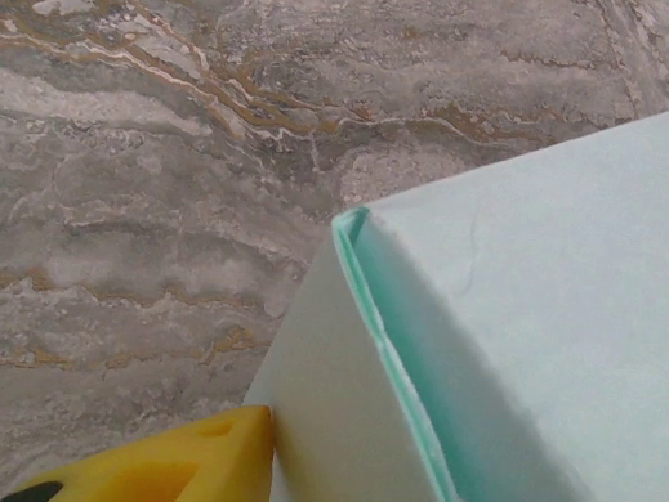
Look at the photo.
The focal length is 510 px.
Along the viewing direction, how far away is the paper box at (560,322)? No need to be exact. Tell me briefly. About 63 millimetres from the camera.
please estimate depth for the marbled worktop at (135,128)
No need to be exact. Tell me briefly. It's 152 millimetres away.
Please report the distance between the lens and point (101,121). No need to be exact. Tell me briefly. Approximately 149 millimetres.
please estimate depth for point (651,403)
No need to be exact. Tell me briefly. Its depth is about 56 millimetres.
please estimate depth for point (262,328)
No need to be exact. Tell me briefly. Close to 146 millimetres.
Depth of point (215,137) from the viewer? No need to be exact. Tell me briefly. About 160 millimetres from the camera.
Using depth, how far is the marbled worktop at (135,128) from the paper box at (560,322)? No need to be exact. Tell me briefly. Best guess: 133 millimetres.
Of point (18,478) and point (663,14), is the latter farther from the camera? yes
